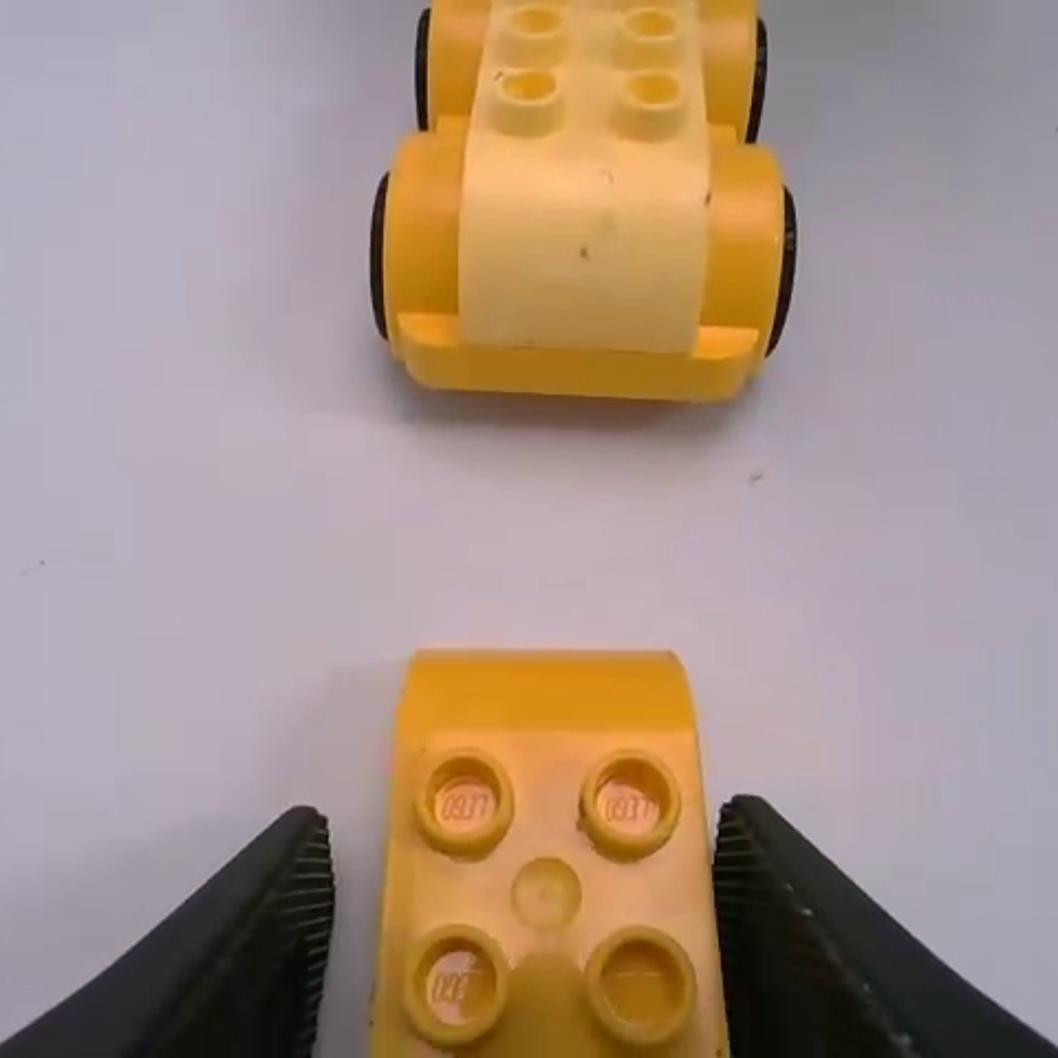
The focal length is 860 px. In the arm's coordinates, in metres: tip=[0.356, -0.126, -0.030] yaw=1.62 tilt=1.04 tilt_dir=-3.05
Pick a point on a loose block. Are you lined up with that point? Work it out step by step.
Loose block: pixel (547, 895)
Going straight down, the gripper lands at: (525, 849)
Gap right in the image ~ 0.003 m
Gap up in the image ~ -0.007 m
Image right, in the arm's axes = (cos(yaw), sin(yaw)) = (cos(1.62), sin(1.62)) = (-0.049, 0.999)
Image up, in the arm's axes = (-sin(yaw), cos(yaw)) = (-0.999, -0.049)
Move = gap right * image right + gap up * image up = 0.003 * (-0.049, 0.999) + (-0.007) * (-0.999, -0.049) = (0.007, 0.003) m
Goal = tip + move = (0.356, -0.126) + (0.007, 0.003) = (0.363, -0.123) m
Length of the move = sqrt(0.007**2 + 0.003**2) = 0.008 m
Lined up (within 0.02 m)? 0.008 < 0.02, so yes
